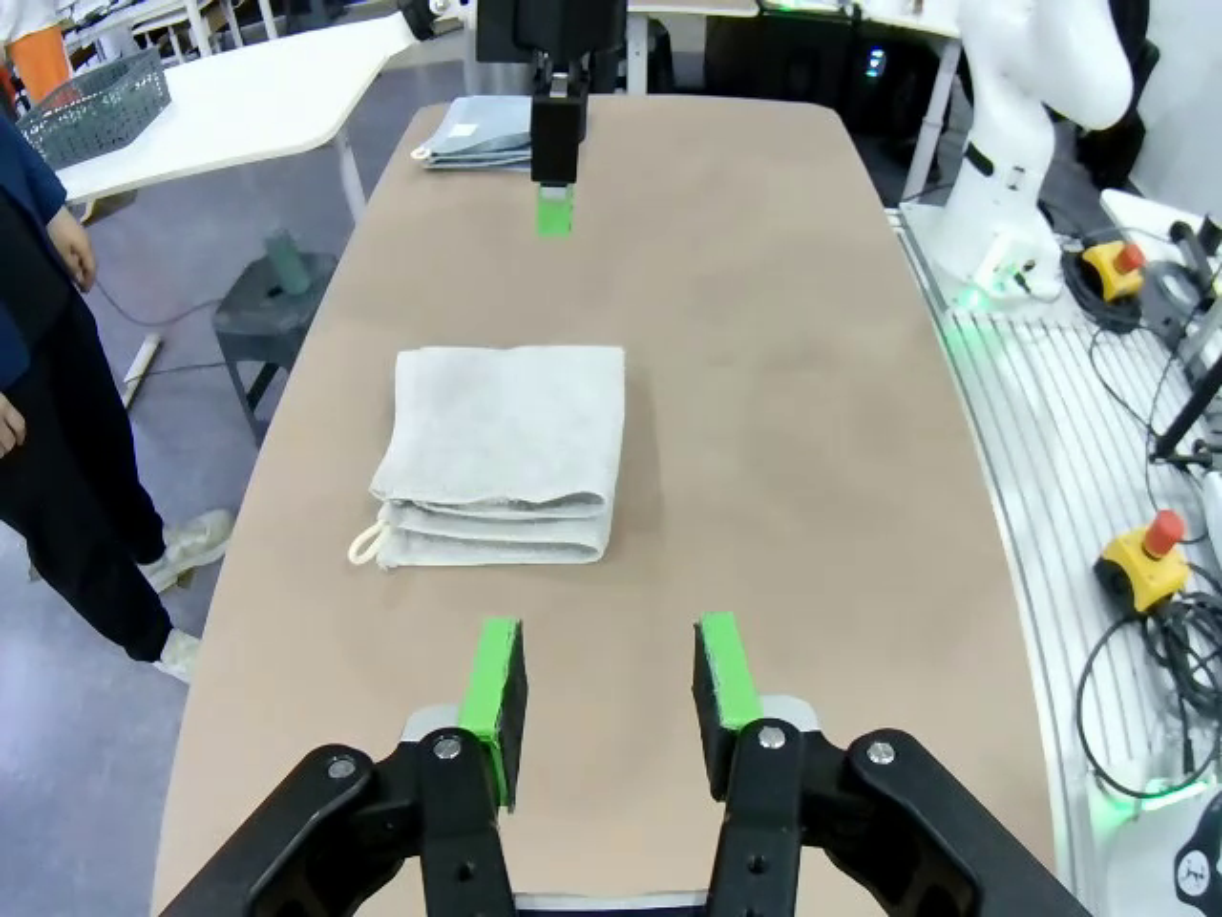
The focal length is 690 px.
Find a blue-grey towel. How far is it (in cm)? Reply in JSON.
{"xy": [474, 134], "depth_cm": 78.9}
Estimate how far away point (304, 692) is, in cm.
42.0
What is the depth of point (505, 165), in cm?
76.0
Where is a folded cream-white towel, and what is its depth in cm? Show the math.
Pixel: (501, 457)
Endpoints: (384, 456), (621, 456)
Size in the image = 621 - 384 = 237 px
Physical size ≈ 17.9 cm
Depth = focal length · physical size / size in the image = 690 · 17.9 / 237 = 52.1 cm
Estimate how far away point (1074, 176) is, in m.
2.25
